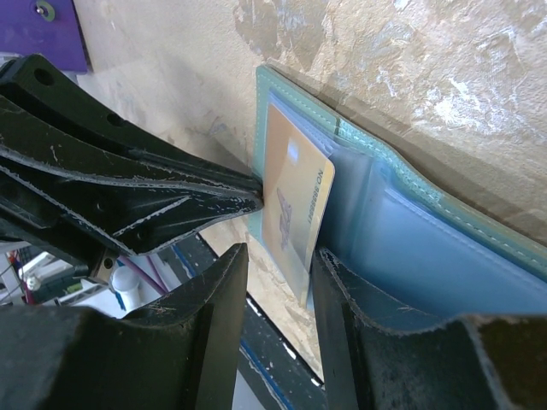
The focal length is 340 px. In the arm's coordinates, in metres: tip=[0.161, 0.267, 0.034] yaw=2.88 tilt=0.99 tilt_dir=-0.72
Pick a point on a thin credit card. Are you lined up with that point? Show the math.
Thin credit card: at (299, 174)
Going straight down, the gripper lands at: (294, 243)
Error right in the image: about 0.002 m
Error up in the image: about 0.035 m
Image right, in the arm's axes = (cos(yaw), sin(yaw)) = (cos(2.88), sin(2.88)) = (-0.966, 0.259)
Image up, in the arm's axes = (-sin(yaw), cos(yaw)) = (-0.259, -0.966)
Move = error right * image right + error up * image up = 0.002 * (-0.966, 0.259) + 0.035 * (-0.259, -0.966) = (-0.011, -0.033) m
Goal = tip + move = (0.161, 0.267) + (-0.011, -0.033) = (0.150, 0.234) m
Length of the move = sqrt((-0.011)^2 + (-0.033)^2) = 0.035 m
Lined up (within 0.02 m)? 0.035 >= 0.02, so no
